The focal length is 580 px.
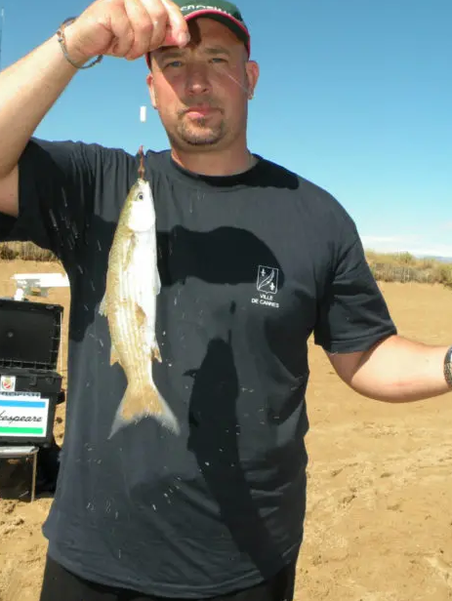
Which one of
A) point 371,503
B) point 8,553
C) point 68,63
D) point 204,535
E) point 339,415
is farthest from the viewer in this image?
point 339,415

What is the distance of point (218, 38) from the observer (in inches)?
90.3

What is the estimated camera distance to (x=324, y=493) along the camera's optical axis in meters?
6.05

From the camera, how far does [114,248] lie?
5.94 feet

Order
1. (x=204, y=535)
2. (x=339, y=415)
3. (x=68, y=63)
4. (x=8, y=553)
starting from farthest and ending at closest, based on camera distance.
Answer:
(x=339, y=415), (x=8, y=553), (x=204, y=535), (x=68, y=63)

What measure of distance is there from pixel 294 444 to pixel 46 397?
144 inches

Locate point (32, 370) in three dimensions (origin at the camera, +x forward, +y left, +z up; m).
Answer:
(5.29, 1.75, -0.63)

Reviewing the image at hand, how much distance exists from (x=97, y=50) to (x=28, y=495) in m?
4.96

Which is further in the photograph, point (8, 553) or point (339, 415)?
point (339, 415)

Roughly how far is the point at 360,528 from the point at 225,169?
14.0 feet

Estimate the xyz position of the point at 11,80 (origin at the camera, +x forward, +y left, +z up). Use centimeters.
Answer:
(175, 65, 66)

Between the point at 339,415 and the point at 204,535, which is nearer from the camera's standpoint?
the point at 204,535

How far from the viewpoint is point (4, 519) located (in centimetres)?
520

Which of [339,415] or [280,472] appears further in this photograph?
[339,415]

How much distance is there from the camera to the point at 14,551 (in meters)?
4.73

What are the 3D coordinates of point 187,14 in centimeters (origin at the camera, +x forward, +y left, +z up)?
(221, 14, 109)

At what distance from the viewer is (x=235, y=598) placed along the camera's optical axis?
209 centimetres

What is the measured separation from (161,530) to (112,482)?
239 millimetres

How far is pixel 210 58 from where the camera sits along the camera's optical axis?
228 centimetres

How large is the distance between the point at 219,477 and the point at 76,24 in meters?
1.55

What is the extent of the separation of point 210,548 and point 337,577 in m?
3.10

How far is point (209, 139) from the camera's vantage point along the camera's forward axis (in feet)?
7.31

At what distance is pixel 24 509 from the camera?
17.7 ft
